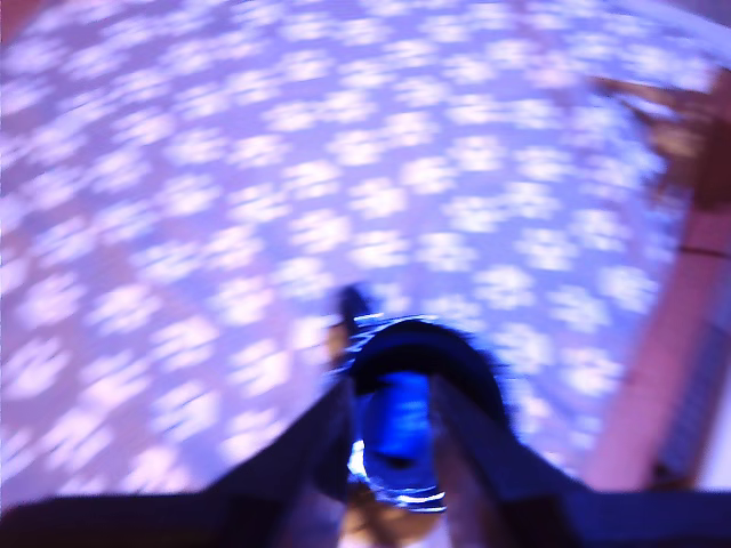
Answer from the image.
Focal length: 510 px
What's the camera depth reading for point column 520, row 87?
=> 41.1 centimetres or so.
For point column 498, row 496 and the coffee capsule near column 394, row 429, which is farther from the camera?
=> That would be the coffee capsule near column 394, row 429.
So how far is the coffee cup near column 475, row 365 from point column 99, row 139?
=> It comes to 30.8 centimetres.
